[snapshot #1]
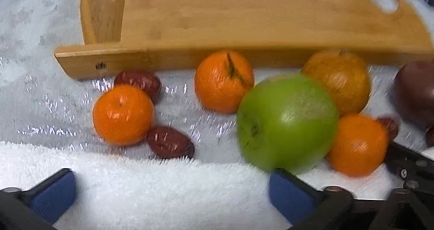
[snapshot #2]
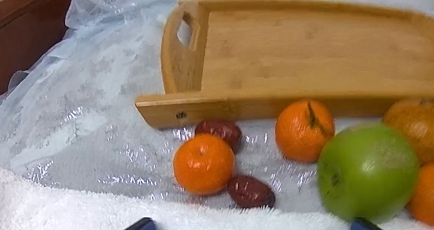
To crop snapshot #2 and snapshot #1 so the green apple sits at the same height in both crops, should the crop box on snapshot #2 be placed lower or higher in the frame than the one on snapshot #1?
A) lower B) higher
A)
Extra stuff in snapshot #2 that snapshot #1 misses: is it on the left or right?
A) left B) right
A)
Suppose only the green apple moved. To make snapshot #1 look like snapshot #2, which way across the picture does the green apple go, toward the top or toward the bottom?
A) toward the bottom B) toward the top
A)
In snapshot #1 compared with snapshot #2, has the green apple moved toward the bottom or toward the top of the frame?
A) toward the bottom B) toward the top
B)
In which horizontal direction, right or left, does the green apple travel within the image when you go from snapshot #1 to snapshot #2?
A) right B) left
A)
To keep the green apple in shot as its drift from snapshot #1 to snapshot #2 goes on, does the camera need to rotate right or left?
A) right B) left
A)
